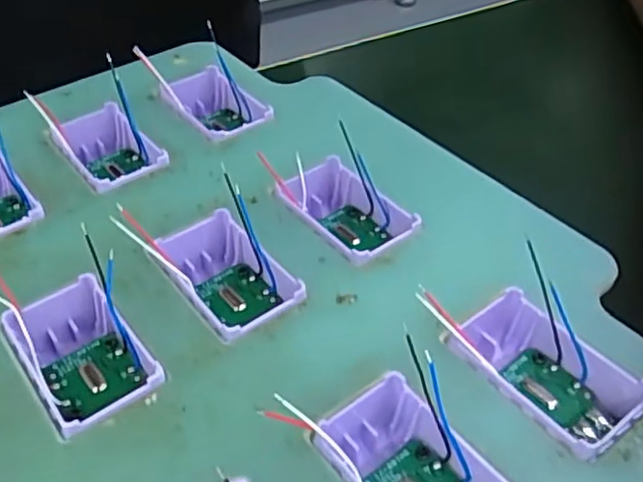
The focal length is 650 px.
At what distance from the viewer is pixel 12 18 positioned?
12.23 inches

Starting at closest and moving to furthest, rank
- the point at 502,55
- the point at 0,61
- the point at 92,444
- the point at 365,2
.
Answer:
the point at 92,444, the point at 0,61, the point at 502,55, the point at 365,2

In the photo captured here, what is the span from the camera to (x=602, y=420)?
0.118m

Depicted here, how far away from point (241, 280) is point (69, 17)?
0.776ft

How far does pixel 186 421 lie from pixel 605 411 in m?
0.075

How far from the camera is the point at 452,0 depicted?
6.756 feet

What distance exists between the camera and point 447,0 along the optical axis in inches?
80.81

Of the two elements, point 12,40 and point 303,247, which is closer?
point 303,247

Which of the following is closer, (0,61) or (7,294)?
(7,294)

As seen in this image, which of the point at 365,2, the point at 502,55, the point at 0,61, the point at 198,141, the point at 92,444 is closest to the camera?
the point at 92,444

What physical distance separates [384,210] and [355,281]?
2.5 centimetres

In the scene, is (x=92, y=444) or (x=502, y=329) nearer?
(x=92, y=444)

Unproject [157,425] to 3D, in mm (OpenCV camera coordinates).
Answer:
(-28, 31, 108)

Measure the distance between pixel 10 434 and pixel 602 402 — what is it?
0.104m

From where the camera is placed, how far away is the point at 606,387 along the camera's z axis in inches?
4.64

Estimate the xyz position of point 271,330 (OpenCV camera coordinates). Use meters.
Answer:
(-0.010, 0.017, 0.122)

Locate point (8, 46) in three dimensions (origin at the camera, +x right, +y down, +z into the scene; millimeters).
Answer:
(-154, -95, 312)

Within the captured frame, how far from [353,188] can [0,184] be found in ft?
0.294

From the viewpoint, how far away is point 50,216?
144 mm

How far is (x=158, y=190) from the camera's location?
152 millimetres

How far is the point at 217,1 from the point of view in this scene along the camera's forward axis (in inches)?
11.98

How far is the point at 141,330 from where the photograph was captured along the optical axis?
120 millimetres
